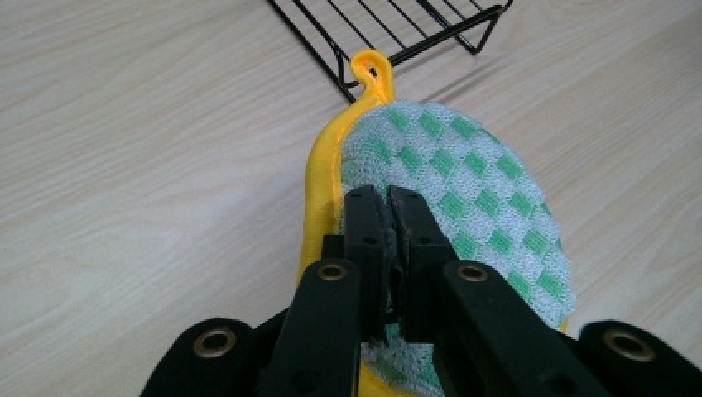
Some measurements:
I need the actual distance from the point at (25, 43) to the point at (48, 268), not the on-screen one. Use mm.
Just about 168mm.
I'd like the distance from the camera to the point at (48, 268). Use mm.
Depth: 193mm.
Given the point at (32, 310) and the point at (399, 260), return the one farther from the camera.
That's the point at (32, 310).
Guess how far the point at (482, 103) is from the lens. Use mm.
Roughly 256mm.
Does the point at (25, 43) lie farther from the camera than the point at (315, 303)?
yes
